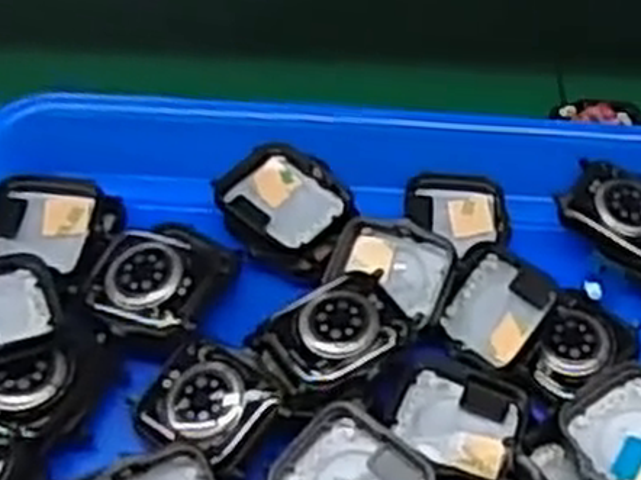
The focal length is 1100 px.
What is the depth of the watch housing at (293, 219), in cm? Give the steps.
Opposite edges: (213, 183), (332, 251)
Actual span ≈ 4.9 cm
Span in the image = √((332 − 213)² + (251 − 183)²) = 137 px
Depth = focal length × actual span ÷ span in the image = 1100 × 4.9 ÷ 137 = 39.3 cm
